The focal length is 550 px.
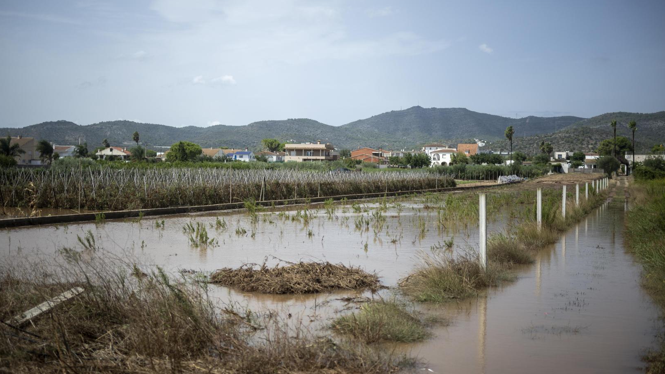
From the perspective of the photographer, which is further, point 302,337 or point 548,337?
point 548,337

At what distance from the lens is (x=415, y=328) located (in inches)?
260

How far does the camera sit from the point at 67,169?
34.7 meters

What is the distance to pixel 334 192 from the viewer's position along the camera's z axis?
3544 centimetres

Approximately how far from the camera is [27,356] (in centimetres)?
461

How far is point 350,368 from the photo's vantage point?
4958 millimetres

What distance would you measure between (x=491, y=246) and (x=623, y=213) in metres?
18.1

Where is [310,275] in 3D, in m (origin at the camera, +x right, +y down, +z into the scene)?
(-0.37, 1.47, 9.14)

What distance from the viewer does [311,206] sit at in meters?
28.7

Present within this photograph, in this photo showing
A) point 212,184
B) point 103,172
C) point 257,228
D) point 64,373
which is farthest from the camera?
point 103,172

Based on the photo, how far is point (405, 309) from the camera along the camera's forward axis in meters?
7.57

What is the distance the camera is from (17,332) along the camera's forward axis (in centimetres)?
495

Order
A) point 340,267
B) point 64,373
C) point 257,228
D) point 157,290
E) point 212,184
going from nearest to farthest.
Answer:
point 64,373 < point 157,290 < point 340,267 < point 257,228 < point 212,184

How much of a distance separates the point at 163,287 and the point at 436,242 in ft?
34.5

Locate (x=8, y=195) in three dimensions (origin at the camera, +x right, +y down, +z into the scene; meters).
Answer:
(-13.94, 0.35, 23.52)

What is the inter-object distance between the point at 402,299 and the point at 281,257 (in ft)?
14.7

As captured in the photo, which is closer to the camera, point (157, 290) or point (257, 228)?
point (157, 290)

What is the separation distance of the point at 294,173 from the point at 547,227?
2230 cm

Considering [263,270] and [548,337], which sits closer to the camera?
[548,337]

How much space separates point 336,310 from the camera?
25.0 feet

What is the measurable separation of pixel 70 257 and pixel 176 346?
7.98 ft

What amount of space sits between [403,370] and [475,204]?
72.7 feet

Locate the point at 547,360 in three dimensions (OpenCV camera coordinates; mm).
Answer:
(2323, 1871, 5958)
